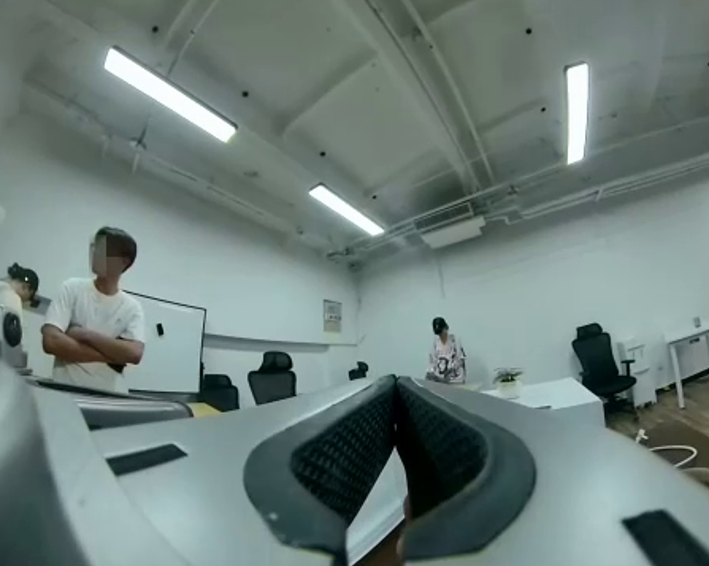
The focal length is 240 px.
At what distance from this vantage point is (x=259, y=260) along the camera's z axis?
3737 mm

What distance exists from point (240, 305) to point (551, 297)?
14.802 ft

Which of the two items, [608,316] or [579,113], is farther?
[608,316]

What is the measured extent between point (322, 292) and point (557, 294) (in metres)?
4.002

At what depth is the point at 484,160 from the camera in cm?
277.8

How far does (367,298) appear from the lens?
5149 millimetres

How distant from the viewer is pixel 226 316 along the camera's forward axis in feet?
10.499

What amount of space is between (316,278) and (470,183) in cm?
318.3

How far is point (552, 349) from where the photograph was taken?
2630 millimetres

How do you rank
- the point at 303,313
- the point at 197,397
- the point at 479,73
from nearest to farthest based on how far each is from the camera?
the point at 479,73, the point at 197,397, the point at 303,313

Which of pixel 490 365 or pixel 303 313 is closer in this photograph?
pixel 490 365

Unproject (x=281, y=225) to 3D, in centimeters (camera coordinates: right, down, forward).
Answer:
(-117.7, -89.1, 377.1)

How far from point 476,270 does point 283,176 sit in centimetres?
334.5

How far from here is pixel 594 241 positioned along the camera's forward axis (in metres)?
2.430

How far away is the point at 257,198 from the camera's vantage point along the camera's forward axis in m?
3.313

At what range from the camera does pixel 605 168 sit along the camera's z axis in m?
2.303

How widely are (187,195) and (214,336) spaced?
1.930 meters

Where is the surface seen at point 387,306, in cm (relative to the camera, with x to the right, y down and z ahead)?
(65.3, 47.9, 473.8)

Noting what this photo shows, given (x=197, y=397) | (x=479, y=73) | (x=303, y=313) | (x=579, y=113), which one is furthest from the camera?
(x=303, y=313)

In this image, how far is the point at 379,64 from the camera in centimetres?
184.7

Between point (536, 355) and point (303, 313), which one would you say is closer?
point (536, 355)

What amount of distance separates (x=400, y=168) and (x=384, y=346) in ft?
10.574

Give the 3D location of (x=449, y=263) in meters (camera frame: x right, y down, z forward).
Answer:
(1.690, -0.331, 4.032)
